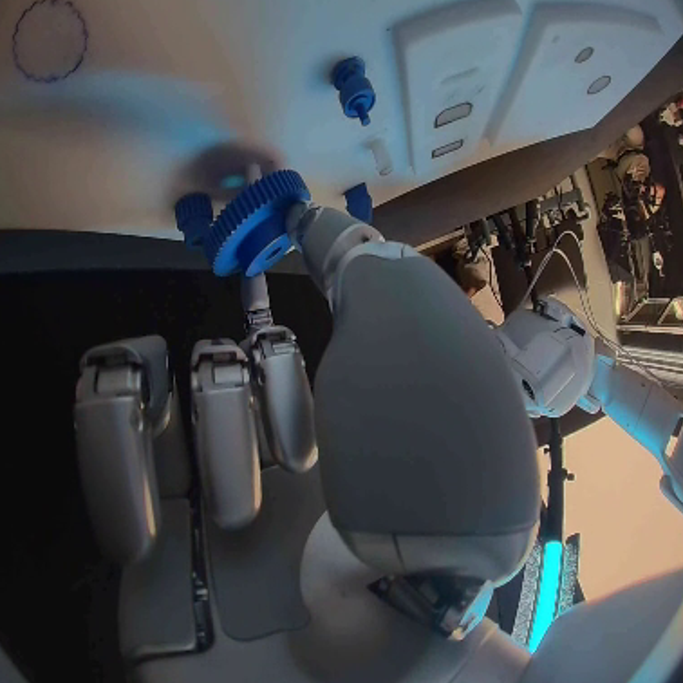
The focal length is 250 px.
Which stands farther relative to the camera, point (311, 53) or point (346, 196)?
point (346, 196)

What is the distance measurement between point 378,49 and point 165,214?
0.13 meters

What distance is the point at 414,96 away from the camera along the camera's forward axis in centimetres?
8.7

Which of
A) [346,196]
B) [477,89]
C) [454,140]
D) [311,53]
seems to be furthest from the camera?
[346,196]

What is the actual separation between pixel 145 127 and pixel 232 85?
0.04m

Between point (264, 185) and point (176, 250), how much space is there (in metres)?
0.11

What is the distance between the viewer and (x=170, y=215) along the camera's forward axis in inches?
4.55

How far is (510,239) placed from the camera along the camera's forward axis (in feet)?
2.01

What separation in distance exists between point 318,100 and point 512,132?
0.511ft

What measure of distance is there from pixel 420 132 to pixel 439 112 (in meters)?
0.02

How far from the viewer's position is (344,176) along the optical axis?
0.516ft

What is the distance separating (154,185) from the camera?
0.284 ft

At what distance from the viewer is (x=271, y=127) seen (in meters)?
0.09

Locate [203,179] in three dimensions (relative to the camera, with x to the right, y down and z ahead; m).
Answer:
(-0.072, -0.067, 0.103)

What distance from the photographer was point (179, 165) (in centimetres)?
8.5

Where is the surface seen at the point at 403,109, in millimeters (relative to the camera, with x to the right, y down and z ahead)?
(34, -95, 101)

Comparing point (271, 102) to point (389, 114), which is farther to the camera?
point (389, 114)

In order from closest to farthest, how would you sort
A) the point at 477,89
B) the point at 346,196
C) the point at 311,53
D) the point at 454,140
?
the point at 311,53
the point at 477,89
the point at 454,140
the point at 346,196

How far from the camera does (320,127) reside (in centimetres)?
10.2

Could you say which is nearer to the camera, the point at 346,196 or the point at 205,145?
the point at 205,145

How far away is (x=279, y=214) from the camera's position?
0.11 meters

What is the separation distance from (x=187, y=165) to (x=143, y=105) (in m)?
0.04

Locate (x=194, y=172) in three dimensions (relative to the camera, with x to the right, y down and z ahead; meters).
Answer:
(-0.072, -0.066, 0.094)
